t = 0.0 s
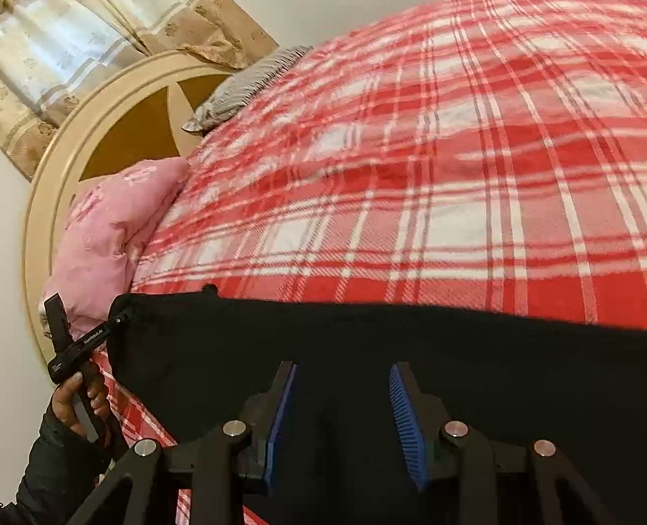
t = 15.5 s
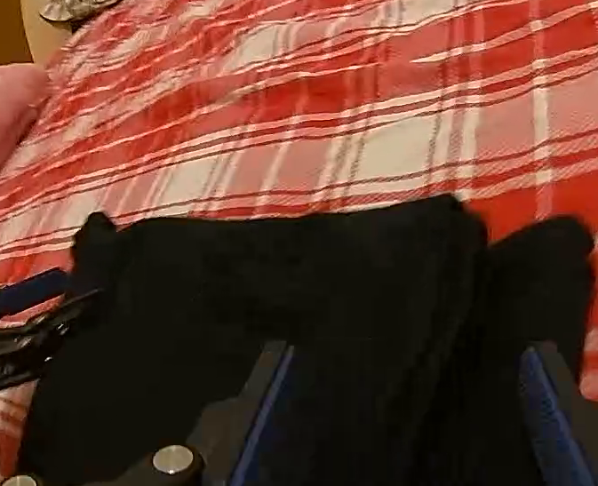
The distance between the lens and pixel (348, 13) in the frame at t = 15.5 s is 42.8 cm.
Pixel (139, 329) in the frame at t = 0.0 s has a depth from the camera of 36.8 cm.
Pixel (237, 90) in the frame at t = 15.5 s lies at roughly 42.5 cm from the camera.
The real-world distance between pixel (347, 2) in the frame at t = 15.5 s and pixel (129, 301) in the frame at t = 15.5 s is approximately 32.0 cm.
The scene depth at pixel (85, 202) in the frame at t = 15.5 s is 49.1 cm.
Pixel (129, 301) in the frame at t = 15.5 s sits 28.1 cm from the camera.
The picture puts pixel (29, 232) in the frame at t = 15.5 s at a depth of 54.7 cm.
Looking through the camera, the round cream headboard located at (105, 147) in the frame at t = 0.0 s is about 88.0 cm away.
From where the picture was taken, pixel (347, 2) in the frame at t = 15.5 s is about 44.5 cm away.
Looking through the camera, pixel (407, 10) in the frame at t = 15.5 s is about 38.2 cm away.
